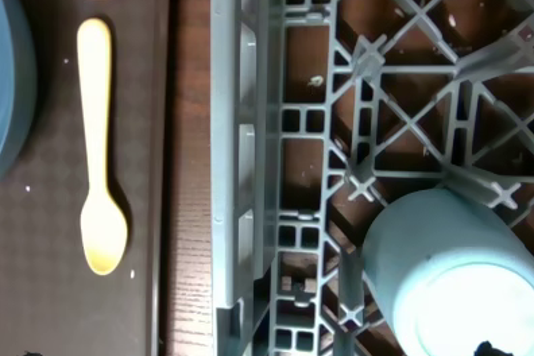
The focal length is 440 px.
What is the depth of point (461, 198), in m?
0.213
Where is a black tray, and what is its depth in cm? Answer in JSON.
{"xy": [18, 300], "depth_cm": 32.7}
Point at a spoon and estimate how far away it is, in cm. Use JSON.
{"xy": [101, 219], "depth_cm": 29.0}
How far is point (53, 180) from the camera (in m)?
0.298
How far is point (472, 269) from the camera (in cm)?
15.5
